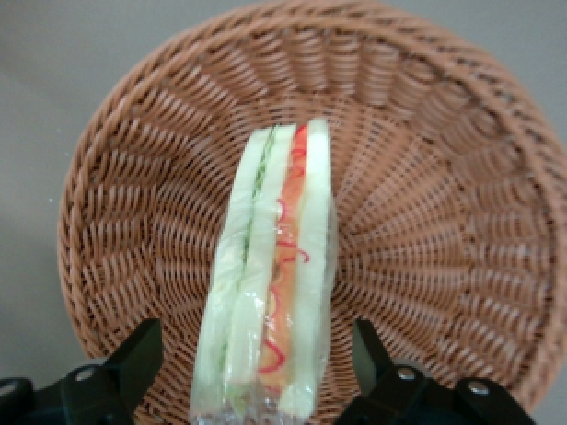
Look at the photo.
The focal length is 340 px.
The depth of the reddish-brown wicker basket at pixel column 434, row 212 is 21.4 centimeters.
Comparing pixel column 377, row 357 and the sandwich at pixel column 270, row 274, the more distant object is the sandwich at pixel column 270, row 274.
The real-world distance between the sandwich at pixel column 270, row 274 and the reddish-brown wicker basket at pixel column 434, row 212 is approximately 12.6 centimeters.
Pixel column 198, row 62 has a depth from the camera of 18.0 centimeters.
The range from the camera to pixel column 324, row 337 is 14.9 centimeters.
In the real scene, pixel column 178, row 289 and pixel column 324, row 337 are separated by 13.3 centimeters, point to point.
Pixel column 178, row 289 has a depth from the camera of 24.4 centimeters.
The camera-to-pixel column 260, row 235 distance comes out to 15.3 centimeters.
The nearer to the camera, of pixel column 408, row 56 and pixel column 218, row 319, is pixel column 218, row 319.
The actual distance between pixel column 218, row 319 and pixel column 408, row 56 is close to 15.1 centimeters.
